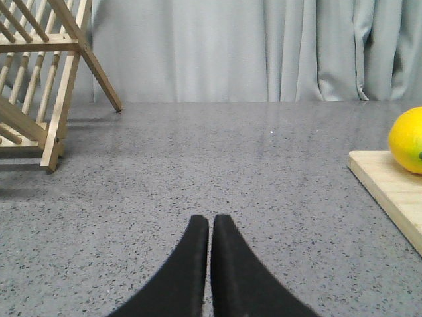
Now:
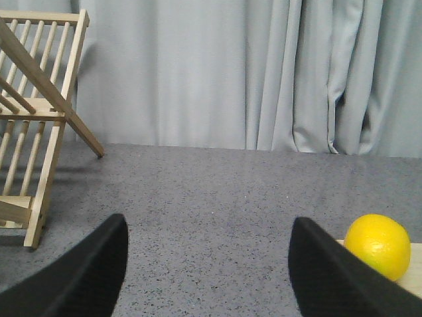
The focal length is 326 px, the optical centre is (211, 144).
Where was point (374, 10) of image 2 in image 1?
out of view
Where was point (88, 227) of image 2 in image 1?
[108, 156]
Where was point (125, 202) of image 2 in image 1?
[144, 139]
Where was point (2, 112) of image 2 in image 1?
[16, 42]
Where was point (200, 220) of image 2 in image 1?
[225, 148]
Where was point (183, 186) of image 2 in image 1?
[204, 127]
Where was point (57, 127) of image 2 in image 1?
[71, 57]
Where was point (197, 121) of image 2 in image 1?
[216, 74]
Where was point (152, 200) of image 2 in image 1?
[172, 137]
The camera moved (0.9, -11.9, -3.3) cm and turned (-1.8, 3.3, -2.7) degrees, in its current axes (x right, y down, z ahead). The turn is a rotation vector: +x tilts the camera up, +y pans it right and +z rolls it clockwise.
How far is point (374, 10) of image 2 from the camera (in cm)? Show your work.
In image 1: out of view, so can't triangulate
Depth by eye ≈ 60.7 cm
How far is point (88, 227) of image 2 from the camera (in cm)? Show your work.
In image 1: (108, 156)
Lens distortion: small
Corrected for the turn = (108, 156) rotated by (1.8, -3.3, 2.7) degrees = (87, 140)
Parallax in y = 140 - 227 = -87 px
Pixels from centre = 140 - 144 = -4 px
Depth = (focal length · move down - pixels from centre · move ahead) / parallax = (326 · (-11.9) - (-4) · (-3.3)) / (-87) = (-3879.4 - 13.2) / (-87) = -3892.6 / (-87) = 44.7 cm
